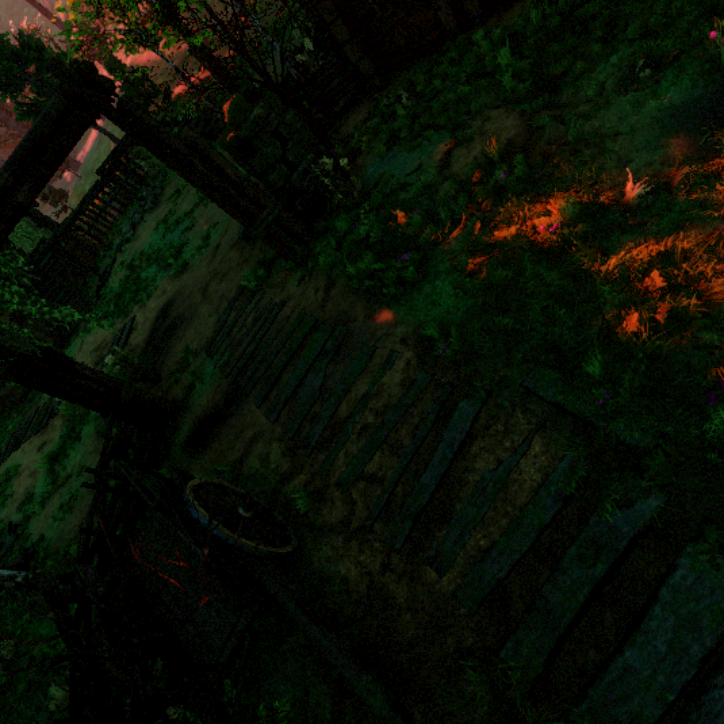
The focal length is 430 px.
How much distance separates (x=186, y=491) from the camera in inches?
150

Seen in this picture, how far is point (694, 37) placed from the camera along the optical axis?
12.3 ft

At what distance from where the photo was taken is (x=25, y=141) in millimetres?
5405

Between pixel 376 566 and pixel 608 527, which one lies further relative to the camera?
pixel 376 566

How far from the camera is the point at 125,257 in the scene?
16261 millimetres

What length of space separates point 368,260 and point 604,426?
3.36m

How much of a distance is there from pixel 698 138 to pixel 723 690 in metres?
3.73

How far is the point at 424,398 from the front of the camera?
163 inches

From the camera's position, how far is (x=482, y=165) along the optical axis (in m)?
5.09

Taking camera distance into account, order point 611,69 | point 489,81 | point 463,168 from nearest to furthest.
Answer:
1. point 611,69
2. point 463,168
3. point 489,81

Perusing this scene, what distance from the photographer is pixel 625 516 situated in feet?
8.49

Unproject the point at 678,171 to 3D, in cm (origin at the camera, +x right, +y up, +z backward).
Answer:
(248, 149, -324)

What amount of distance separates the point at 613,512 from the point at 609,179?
290 centimetres

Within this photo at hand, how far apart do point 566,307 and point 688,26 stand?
10.1 ft

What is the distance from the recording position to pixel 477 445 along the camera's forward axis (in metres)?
3.54

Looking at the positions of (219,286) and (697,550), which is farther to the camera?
(219,286)

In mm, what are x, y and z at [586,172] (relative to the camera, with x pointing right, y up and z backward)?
(2106, 1769, -3926)

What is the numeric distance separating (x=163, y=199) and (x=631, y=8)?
1593 centimetres

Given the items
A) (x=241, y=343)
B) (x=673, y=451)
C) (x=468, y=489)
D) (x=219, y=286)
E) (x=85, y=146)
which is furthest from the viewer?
(x=85, y=146)

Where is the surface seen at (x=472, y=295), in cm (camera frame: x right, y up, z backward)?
(110, 65, -419)

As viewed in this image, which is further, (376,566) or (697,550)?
(376,566)

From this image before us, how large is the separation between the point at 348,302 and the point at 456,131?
2773 mm

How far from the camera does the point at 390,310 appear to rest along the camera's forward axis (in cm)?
508
